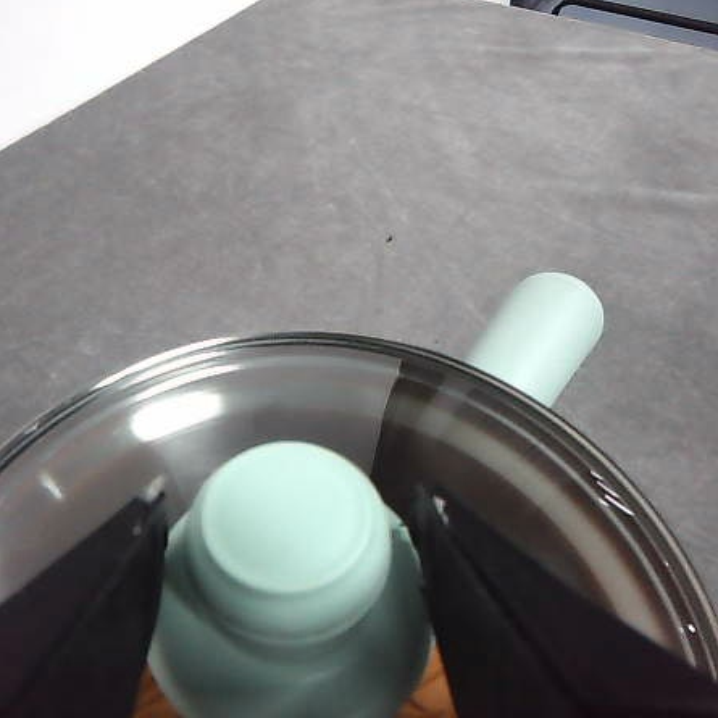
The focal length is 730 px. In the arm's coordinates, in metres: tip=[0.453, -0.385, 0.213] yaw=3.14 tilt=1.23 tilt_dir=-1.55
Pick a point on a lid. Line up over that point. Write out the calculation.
Lid: pixel (297, 429)
Going straight down, the gripper lands at: (298, 507)
Error right in the picture ≈ -0.003 m
Error up in the picture ≈ 0.056 m
Picture right, in the arm's axes = (cos(yaw), sin(yaw)) = (cos(3.14), sin(3.14)) = (-1.000, 0.002)
Picture up, in the arm's axes = (-sin(yaw), cos(yaw)) = (-0.002, -1.000)
Move = error right · picture right + error up · picture up = -0.003 · (-1.000, 0.002) + 0.056 · (-0.002, -1.000) = (0.003, -0.056) m
New position = tip + move = (0.453, -0.385) + (0.003, -0.056) = (0.456, -0.441) m
Length of the move = √(0.003² + (-0.056)²) = 0.056 m
Lined up before moving (within 0.02 m)? 0.056 ≥ 0.02, so no
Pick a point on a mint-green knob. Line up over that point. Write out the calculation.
Mint-green knob: pixel (289, 563)
Going straight down, the gripper lands at: (298, 507)
Error right in the picture ≈ -0.001 m
Error up in the picture ≈ -0.017 m
Picture right, in the arm's axes = (cos(yaw), sin(yaw)) = (cos(3.14), sin(3.14)) = (-1.000, 0.002)
Picture up, in the arm's axes = (-sin(yaw), cos(yaw)) = (-0.002, -1.000)
Move = error right · picture right + error up · picture up = -0.001 · (-1.000, 0.002) + (-0.017) · (-0.002, -1.000) = (0.001, 0.017) m
New position = tip + move = (0.453, -0.385) + (0.001, 0.017) = (0.454, -0.368) m
Length of the move = √(0.001² + 0.017²) = 0.017 m
Lined up before moving (within 0.02 m)? 0.017 < 0.02, so yes
